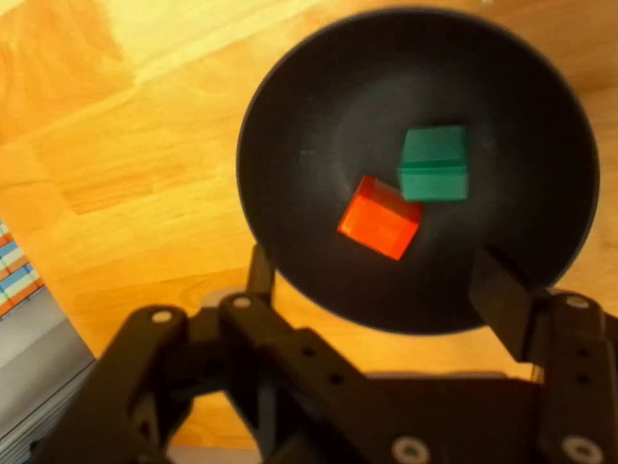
Operator: closest to cam between the green block at pixel (435, 164) and the red block at pixel (383, 219)? Reply in plain English.
Robot: The green block is closest.
Operator: What's the camera depth reading for pixel (500, 425)? Reply in plain English.
Robot: The depth is 85 mm.
Operator: depth of pixel (167, 193)
Reply in plain English.
Robot: Its depth is about 380 mm.
Operator: Would pixel (387, 293) be farther from the viewpoint than pixel (431, 165)? (Y/N)
Robot: Y
Operator: What's the distance between the red block at pixel (383, 219) and the green block at pixel (435, 164)? Reply in plain English.
Robot: That's roughly 56 mm.
Operator: the camera and pixel (200, 49) less than 550 mm apart? (Y/N)
Robot: Y
Operator: Roughly how far is pixel (387, 293) from pixel (500, 425) in the actual scene? Reply in plain English.
Robot: About 200 mm, straight-line.
